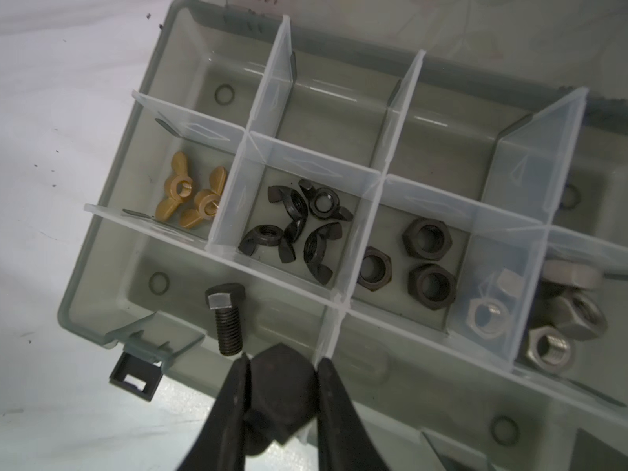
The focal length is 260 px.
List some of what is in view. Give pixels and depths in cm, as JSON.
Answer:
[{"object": "held black screw", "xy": [280, 391], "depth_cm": 8.3}, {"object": "organiser box", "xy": [76, 318], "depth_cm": 13.9}]

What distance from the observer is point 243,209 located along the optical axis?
165 millimetres

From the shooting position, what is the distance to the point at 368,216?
0.129m

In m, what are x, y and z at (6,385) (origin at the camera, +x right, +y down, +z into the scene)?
(-0.235, 0.108, 0.178)

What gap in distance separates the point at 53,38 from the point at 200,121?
19.5 cm

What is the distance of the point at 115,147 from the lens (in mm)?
189

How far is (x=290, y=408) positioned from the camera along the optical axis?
80mm

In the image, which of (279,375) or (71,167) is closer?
(279,375)

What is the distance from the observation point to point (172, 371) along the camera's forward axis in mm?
136

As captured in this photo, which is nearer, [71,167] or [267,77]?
[267,77]

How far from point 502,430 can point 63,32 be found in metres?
0.427

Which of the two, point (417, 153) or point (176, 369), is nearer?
point (176, 369)

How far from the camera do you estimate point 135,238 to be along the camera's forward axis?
0.574ft

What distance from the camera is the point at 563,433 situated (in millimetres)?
176

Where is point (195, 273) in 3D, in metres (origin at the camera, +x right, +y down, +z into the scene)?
(-0.087, 0.026, 0.183)

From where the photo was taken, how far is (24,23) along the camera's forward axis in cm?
19.4

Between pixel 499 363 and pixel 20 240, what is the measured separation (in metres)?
0.325

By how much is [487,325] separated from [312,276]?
0.096 m
